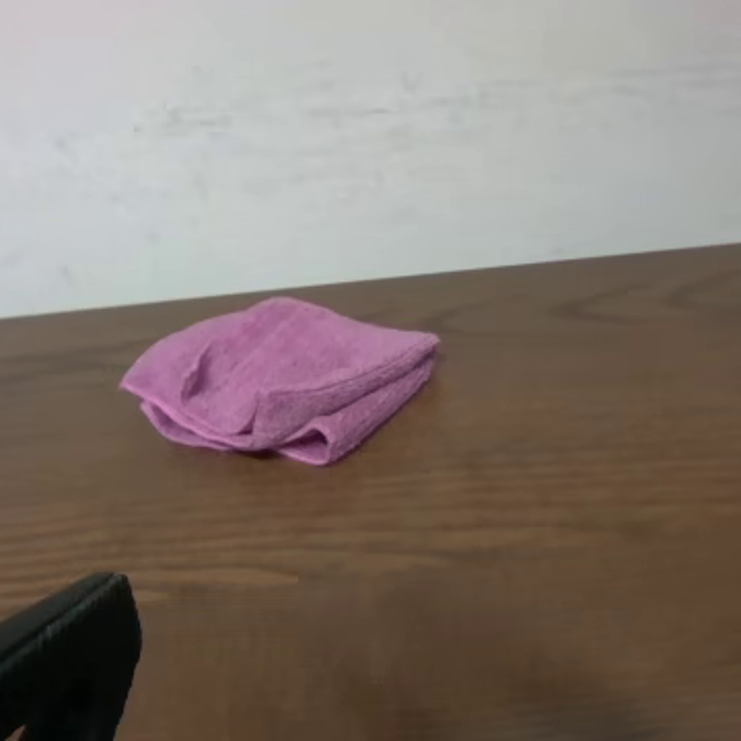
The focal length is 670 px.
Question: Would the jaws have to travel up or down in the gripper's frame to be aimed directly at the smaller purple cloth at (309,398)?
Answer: Shift down.

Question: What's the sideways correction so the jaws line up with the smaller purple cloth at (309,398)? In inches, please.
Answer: Approximately 2.9 in to the left.

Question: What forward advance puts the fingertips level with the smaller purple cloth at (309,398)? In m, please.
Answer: Roughly 0.274 m.

